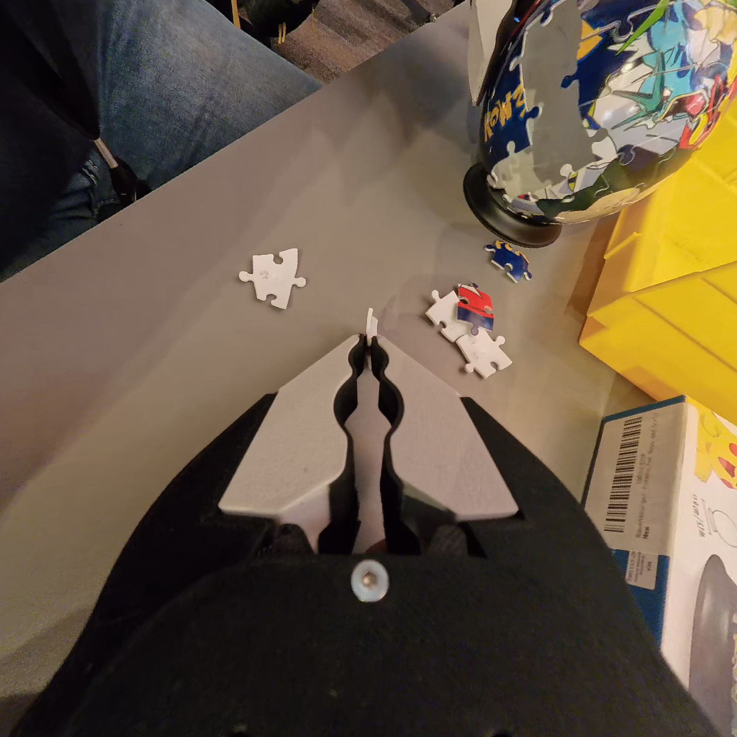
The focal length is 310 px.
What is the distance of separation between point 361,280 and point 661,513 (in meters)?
0.183

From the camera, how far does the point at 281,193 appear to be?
199 mm

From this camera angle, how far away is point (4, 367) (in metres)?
0.128

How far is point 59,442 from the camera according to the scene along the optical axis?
12.4 centimetres

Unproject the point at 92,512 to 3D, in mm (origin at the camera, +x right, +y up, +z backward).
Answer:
(-106, -55, -119)

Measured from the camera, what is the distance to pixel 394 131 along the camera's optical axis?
251 millimetres

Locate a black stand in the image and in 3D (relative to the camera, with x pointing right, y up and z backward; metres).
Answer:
[510, 223], at (0.108, 0.110, -0.235)

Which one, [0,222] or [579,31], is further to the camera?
[0,222]

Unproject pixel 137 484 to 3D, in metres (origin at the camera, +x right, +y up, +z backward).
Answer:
(-0.093, -0.047, -0.125)

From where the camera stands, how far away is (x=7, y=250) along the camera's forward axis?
0.650 feet

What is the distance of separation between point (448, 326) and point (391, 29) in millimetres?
2379

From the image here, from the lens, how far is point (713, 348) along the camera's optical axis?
16.3 cm

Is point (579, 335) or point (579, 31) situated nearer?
point (579, 31)

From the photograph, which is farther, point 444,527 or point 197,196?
point 197,196

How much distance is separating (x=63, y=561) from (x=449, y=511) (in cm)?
14.1

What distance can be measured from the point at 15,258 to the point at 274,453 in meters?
0.263

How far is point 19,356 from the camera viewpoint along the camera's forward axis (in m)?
0.130

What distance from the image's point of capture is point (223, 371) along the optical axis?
15.0cm
